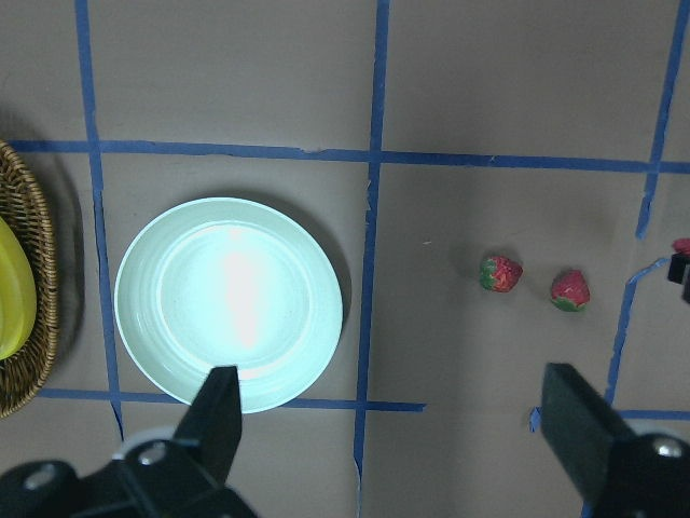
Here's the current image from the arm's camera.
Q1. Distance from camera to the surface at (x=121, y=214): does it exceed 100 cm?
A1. no

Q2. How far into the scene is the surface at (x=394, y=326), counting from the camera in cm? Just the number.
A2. 46.8

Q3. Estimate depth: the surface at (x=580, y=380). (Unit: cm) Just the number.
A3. 13.3

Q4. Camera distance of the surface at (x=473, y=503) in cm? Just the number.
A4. 52.0

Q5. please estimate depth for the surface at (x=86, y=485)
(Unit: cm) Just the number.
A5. 9.9

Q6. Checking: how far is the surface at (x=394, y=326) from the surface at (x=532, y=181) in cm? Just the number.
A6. 17.6

